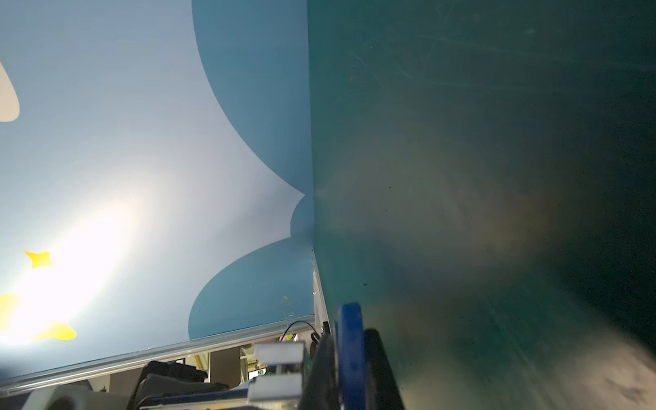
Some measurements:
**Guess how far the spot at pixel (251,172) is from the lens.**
The spot at pixel (251,172) has a depth from the camera of 0.657 m.

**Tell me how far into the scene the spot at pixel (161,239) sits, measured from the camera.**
The estimated depth of the spot at pixel (161,239) from the camera is 0.710 m.

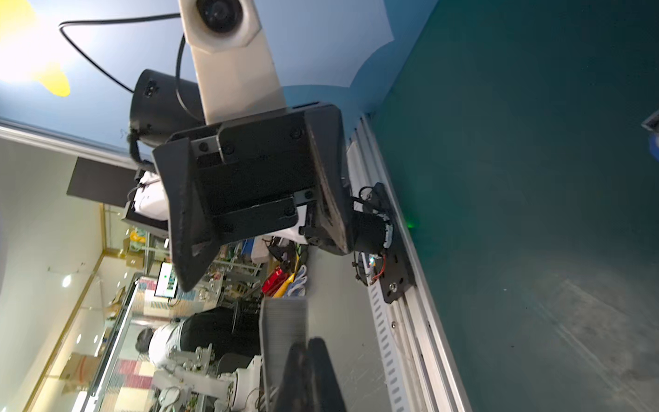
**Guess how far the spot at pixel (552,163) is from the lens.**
The spot at pixel (552,163) has a depth from the camera of 0.320 m.

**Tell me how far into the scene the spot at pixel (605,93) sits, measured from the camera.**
The estimated depth of the spot at pixel (605,93) from the camera is 0.288 m.

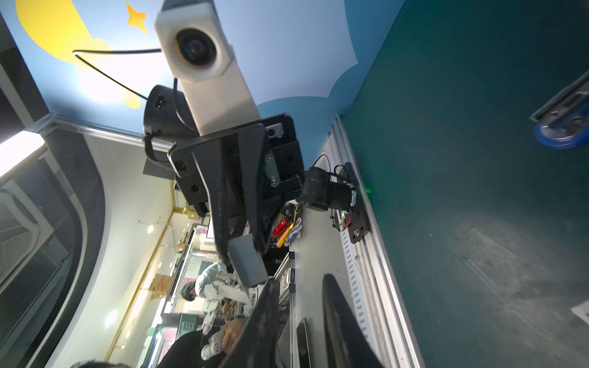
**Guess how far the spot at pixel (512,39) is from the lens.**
The spot at pixel (512,39) has a depth from the camera of 0.250 m.

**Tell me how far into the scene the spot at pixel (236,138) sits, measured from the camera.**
The estimated depth of the spot at pixel (236,138) from the camera is 0.143 m.

